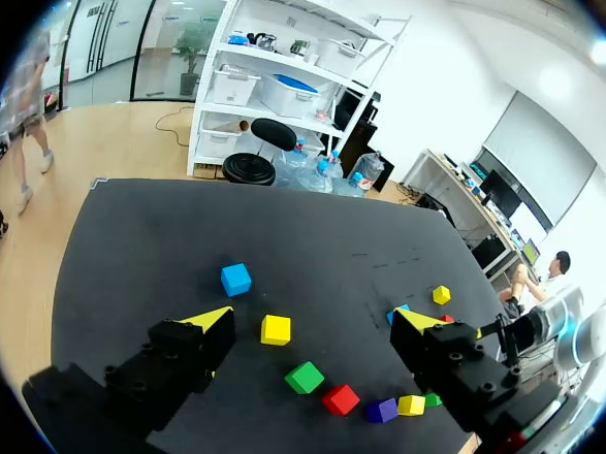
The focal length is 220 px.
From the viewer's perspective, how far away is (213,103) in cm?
114.8

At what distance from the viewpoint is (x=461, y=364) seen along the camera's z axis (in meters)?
0.045

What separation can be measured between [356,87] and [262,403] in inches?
66.82

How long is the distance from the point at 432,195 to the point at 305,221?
11.610ft

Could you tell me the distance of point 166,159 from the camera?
1.495 metres

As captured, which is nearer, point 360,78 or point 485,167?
point 360,78

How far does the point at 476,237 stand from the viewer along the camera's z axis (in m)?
2.444

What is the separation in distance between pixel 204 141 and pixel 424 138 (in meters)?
2.590

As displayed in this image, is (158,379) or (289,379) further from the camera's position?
(289,379)

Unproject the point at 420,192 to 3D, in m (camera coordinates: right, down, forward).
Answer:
(1.932, -0.582, 3.181)

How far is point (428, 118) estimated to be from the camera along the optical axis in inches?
84.73

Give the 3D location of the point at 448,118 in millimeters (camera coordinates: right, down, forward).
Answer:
(1902, -1464, 2133)

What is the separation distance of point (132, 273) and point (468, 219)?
3.606 m

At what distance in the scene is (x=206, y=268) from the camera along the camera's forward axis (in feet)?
0.932

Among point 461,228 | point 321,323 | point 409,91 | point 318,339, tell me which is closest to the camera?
point 318,339

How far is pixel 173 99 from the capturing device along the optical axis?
2350 millimetres

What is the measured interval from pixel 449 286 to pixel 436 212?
0.435m

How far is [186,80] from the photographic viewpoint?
7.403ft

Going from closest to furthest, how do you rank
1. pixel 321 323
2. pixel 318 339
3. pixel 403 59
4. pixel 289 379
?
pixel 289 379 < pixel 318 339 < pixel 321 323 < pixel 403 59

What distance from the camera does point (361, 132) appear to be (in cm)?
179.5

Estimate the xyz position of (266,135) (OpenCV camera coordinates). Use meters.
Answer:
(-0.213, -0.530, 1.174)

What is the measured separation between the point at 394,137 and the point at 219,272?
269.5 centimetres

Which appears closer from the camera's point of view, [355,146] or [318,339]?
[318,339]
